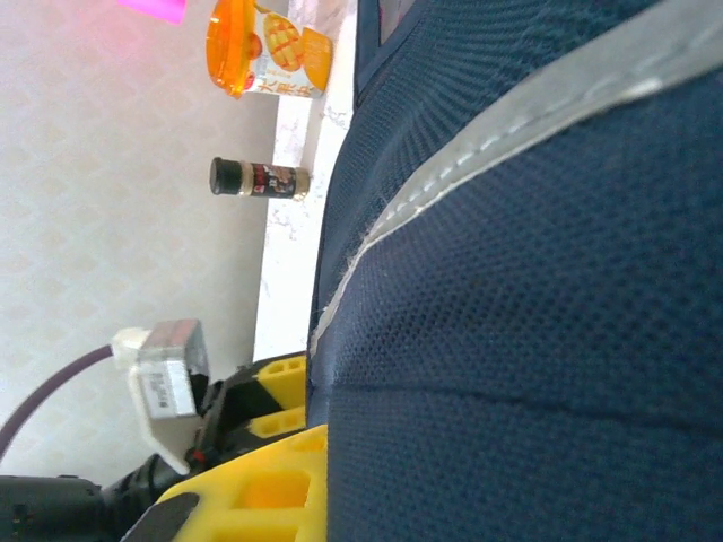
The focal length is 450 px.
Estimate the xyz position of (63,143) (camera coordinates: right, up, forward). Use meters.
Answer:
(-0.376, 0.165, 0.557)

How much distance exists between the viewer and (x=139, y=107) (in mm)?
590

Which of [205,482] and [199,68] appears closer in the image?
[205,482]

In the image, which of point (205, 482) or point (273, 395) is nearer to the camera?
point (205, 482)

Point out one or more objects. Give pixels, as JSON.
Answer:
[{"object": "mesh fabric", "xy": [542, 282]}]

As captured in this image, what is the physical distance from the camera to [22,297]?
572 millimetres

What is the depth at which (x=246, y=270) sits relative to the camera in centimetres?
72.1

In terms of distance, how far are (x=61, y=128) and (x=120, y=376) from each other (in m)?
0.357

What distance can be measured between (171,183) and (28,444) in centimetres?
42.3

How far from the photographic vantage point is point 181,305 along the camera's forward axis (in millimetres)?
683

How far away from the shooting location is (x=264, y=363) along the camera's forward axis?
29.6 centimetres

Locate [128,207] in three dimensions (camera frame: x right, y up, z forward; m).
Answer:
(-0.323, 0.094, 0.612)

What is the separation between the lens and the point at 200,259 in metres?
0.680

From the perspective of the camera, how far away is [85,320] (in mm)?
619

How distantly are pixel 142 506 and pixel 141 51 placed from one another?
0.558m

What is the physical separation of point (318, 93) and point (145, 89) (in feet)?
0.871

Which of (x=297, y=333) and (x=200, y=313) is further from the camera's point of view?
(x=200, y=313)

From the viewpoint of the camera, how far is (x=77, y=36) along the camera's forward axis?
53.7 cm
